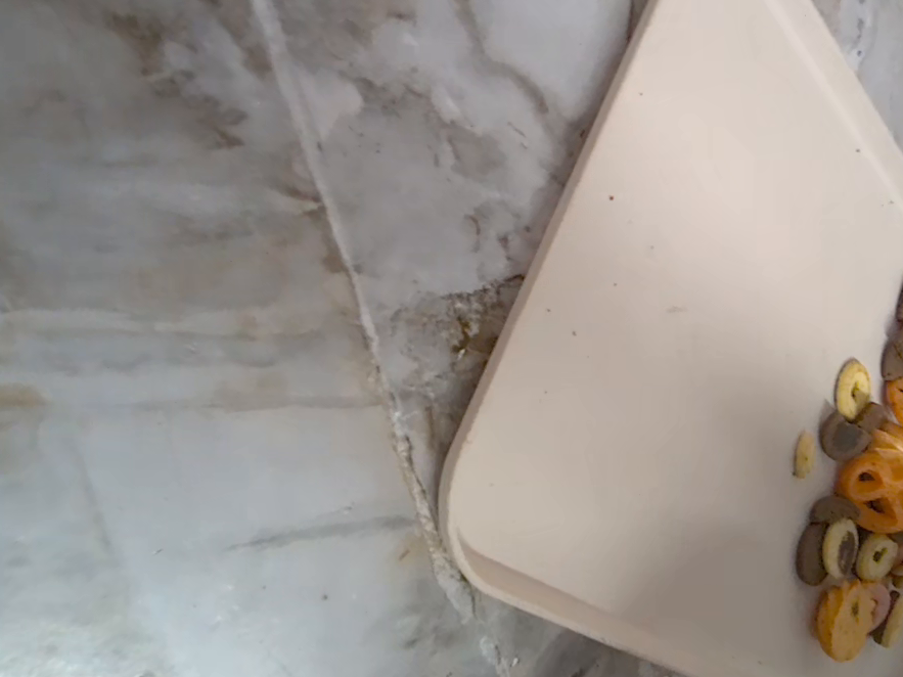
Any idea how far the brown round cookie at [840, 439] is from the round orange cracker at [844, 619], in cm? Straight line: 8.7 centimeters.
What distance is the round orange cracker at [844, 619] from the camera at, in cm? 35.5 centimeters, roughly.
